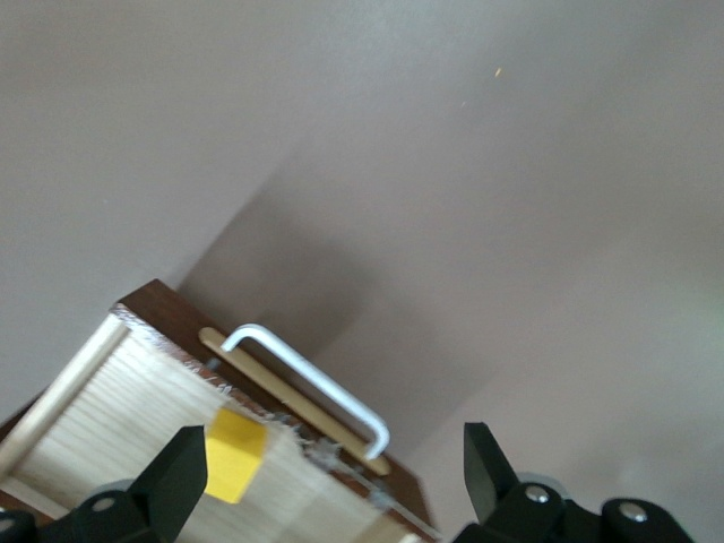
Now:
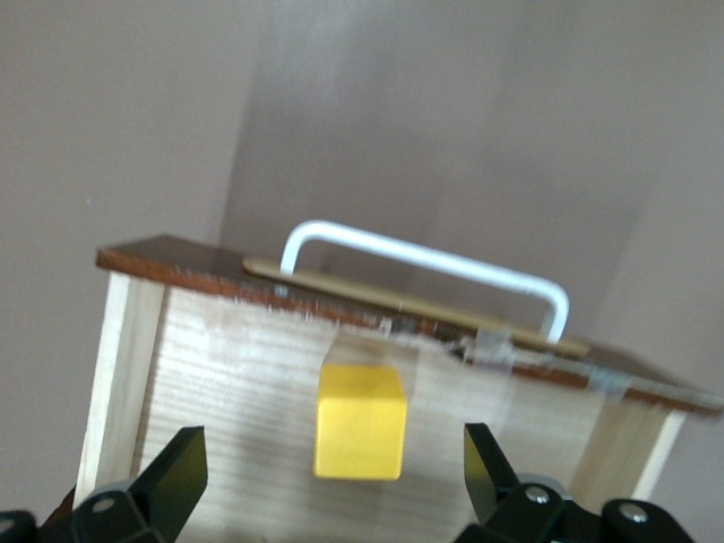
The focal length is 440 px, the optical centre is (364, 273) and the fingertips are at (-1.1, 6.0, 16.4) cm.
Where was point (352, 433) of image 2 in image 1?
[218, 466]
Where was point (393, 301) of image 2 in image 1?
[281, 397]
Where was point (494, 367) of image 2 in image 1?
[319, 465]
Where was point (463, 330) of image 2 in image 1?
[314, 434]
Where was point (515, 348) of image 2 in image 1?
[337, 459]
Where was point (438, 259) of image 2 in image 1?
[321, 381]
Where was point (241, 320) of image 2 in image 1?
[180, 357]
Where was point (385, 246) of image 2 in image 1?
[293, 359]
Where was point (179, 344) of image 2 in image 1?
[129, 353]
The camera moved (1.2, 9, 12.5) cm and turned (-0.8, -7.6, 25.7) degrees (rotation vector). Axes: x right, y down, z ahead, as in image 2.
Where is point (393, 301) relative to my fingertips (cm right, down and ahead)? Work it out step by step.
Match in image 1: (281, 397)
Lens distortion: small
Corrected for the turn = (281, 397) rotated by (0.8, 7.6, -25.7) degrees = (398, 400)
Shift in y = 400 − 301 = 99 px
Pixels from centre = 400 − 273 = 127 px
Depth = (focal length × move down − pixels from centre × move ahead) ÷ shift = (440 × 9 − 127 × 12.5) ÷ 99 = (3960 − 1587.5) ÷ 99 = 2372.5 ÷ 99 = 24.0 cm
Right of the camera = (x − centre x) × depth ÷ focal length = (393 − 364) × 24.0 ÷ 440 = 1.6 cm
Down from the camera = (y − centre y) × depth ÷ focal length = (301 − 273) × 24.0 ÷ 440 = 1.5 cm
Offset = (right, down, depth) − fingertips = (1.6, 1.5, 24.0) − (-1.1, 6.0, 16.4) = (2.7, -4.5, 7.6) cm
If I closed now, would that point be between the fingertips? no
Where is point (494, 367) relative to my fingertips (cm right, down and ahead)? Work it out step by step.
Match in image 1: (319, 465)
Lens distortion: small
Corrected for the turn = (319, 465) rotated by (0.8, 7.6, -25.7) degrees = (462, 447)
Shift in y = 447 − 367 = 80 px
Pixels from centre = 447 − 273 = 174 px
Depth = (focal length × move down − pixels from centre × move ahead) ÷ shift = (440 × 9 − 174 × 12.5) ÷ 80 = (3960 − 2175) ÷ 80 = 1785 ÷ 80 = 22.3 cm
Right of the camera = (x − centre x) × depth ÷ focal length = (494 − 364) × 22.3 ÷ 440 = 6.6 cm
Down from the camera = (y − centre y) × depth ÷ focal length = (367 − 273) × 22.3 ÷ 440 = 4.8 cm
Offset = (right, down, depth) − fingertips = (6.6, 4.8, 22.3) − (-1.1, 6.0, 16.4) = (7.7, -1.2, 5.9) cm
If I closed now, would that point be between the fingertips? no
